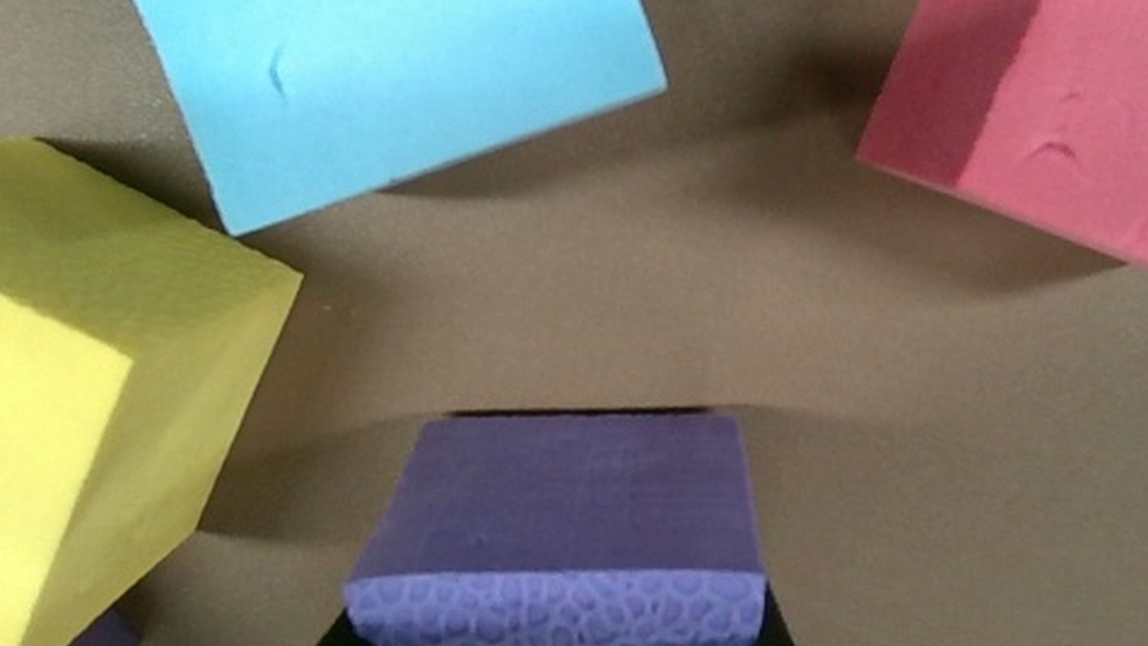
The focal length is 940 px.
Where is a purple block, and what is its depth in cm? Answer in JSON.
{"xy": [558, 579], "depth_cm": 12.9}
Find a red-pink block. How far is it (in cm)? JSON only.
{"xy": [1141, 66], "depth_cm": 11.5}
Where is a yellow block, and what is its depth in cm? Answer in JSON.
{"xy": [59, 343], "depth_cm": 12.4}
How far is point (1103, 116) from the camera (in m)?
0.117
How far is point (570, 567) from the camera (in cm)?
13.0
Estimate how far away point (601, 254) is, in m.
0.181
